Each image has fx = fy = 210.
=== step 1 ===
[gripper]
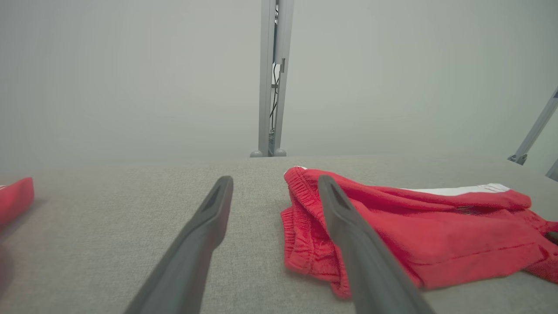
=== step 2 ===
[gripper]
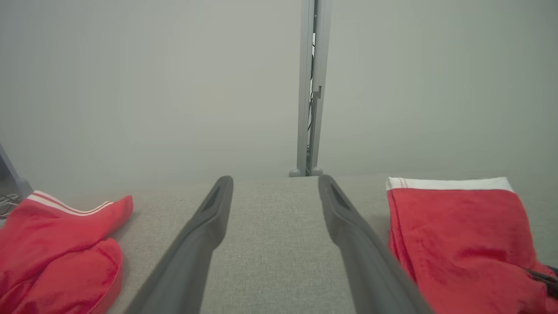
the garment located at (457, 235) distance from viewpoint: 20.0 centimeters
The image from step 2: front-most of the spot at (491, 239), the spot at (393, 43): the spot at (491, 239)
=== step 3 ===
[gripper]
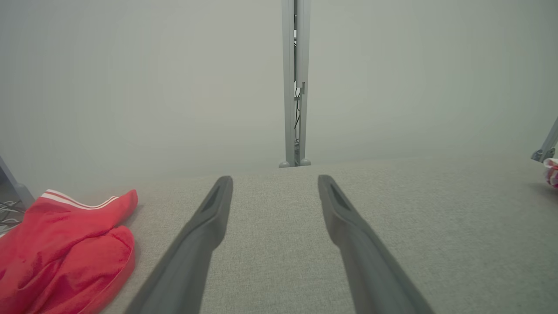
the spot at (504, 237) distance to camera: 25.7 centimeters
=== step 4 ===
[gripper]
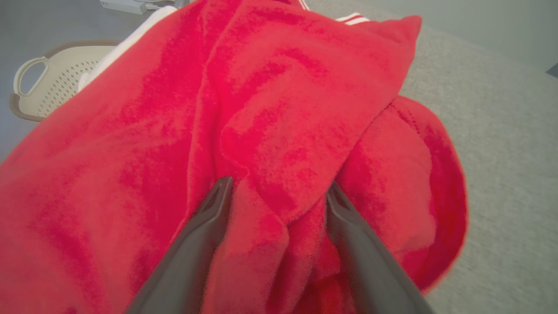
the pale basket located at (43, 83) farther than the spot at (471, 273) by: 40.0 centimeters
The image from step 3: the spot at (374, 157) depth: 78.9 centimeters
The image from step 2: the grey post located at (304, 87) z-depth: 61.2 centimeters
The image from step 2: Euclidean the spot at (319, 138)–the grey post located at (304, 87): 16.7 centimeters
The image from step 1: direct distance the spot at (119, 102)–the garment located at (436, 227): 68.7 centimeters
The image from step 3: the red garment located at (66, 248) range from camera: 22.3 centimeters
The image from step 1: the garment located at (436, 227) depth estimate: 19.9 centimeters
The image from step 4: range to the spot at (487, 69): 18.2 centimeters
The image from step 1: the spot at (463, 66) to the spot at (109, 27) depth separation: 16.6 centimeters
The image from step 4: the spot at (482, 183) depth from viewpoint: 12.2 centimeters
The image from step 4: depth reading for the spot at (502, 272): 10.0 centimeters
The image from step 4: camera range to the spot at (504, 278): 9.8 centimeters
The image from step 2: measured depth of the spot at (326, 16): 53.8 centimeters
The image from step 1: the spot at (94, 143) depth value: 57.8 centimeters
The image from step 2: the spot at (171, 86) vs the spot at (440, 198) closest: the spot at (440, 198)
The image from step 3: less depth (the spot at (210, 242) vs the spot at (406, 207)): the spot at (210, 242)
